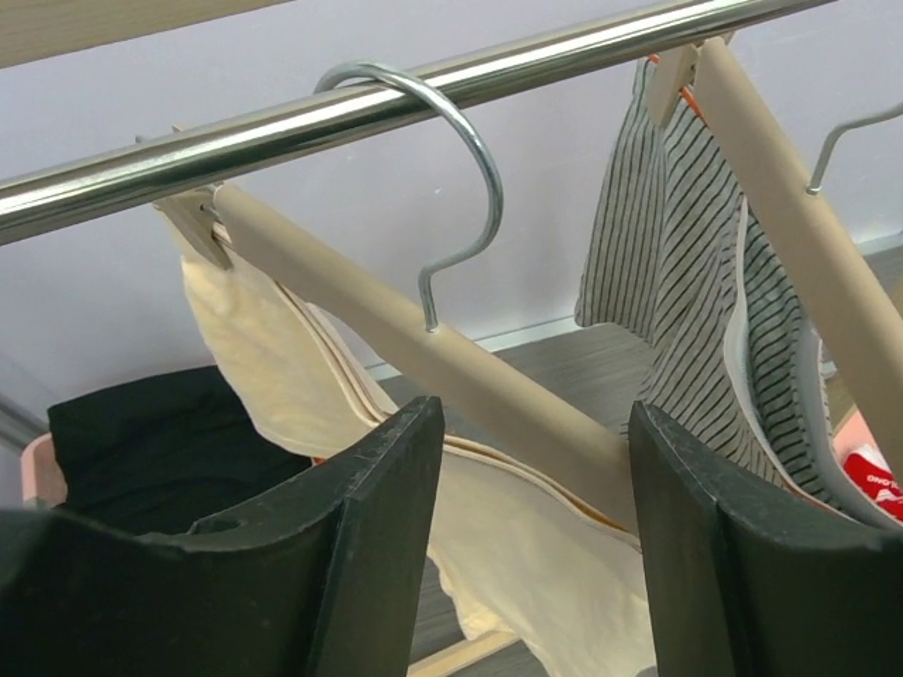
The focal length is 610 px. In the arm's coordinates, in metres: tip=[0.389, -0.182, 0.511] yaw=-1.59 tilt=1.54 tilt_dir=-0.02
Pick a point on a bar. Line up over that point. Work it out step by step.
Bar: pixel (11, 210)
Going straight down, the gripper lands at: (532, 453)
Offset right in the picture ≈ -0.086 m
Offset up in the picture ≈ 0.001 m
Picture right, in the arm's axes = (cos(yaw), sin(yaw)) = (cos(-1.59), sin(-1.59)) = (-0.019, -1.000)
Picture up, in the arm's axes = (-sin(yaw), cos(yaw)) = (1.000, -0.019)
Move = offset right · picture right + offset up · picture up = -0.086 · (-0.019, -1.000) + 0.001 · (1.000, -0.019) = (0.003, 0.086) m
Target = tip + move = (0.389, -0.182) + (0.003, 0.086) = (0.392, -0.096) m
Length of the move = √(0.003² + 0.086²) = 0.086 m
Lined up before the move (within 0.02 m)? 0.086 ≥ 0.02, so no
